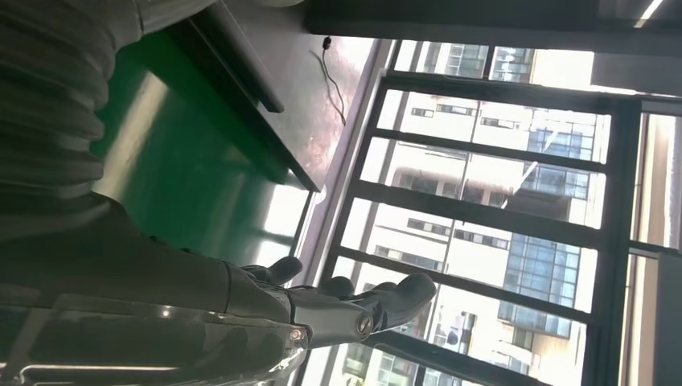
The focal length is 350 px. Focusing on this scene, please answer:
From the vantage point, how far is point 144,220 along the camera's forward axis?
43.5 centimetres

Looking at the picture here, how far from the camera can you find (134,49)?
1.221 feet

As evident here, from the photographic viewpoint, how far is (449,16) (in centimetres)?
50.6
